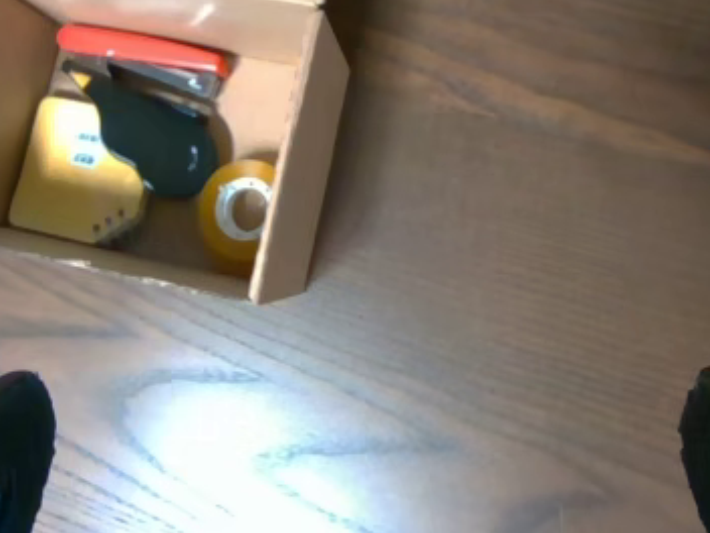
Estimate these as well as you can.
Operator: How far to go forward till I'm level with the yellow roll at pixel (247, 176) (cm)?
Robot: Approximately 26.3 cm.
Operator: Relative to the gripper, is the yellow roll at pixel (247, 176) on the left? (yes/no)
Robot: Yes.
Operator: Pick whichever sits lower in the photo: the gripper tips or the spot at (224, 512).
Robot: The spot at (224, 512).
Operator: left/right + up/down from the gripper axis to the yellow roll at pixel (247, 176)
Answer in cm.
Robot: Left by 6.4 cm / down by 7.8 cm.
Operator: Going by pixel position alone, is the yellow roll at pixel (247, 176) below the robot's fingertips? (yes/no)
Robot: No.
